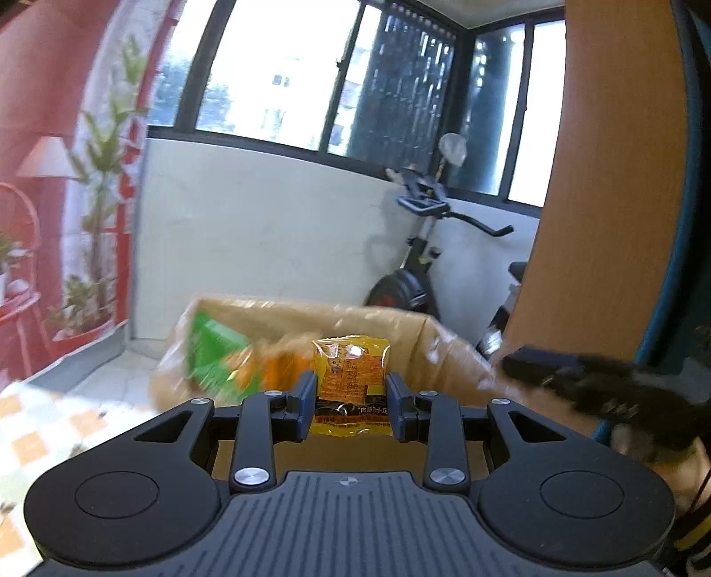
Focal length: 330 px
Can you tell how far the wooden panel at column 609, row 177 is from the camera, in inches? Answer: approx. 16.7 in
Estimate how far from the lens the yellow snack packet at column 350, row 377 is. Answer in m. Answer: approx. 0.147 m
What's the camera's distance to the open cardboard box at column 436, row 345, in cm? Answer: approx. 38.2 cm
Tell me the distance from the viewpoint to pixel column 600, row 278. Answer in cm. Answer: approx. 45.3 cm
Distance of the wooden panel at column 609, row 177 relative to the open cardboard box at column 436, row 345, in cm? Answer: approx. 45.6 cm
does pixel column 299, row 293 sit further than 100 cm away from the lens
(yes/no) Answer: yes
